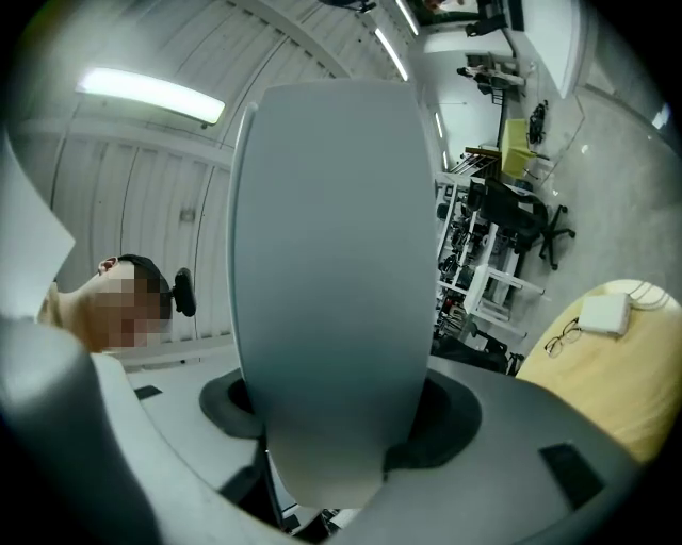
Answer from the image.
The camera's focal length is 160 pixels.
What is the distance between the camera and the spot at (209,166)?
Roughly 44.3 inches.
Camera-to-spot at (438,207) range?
Roughly 106.3 inches.
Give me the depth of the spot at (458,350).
Roughly 38.4 inches.
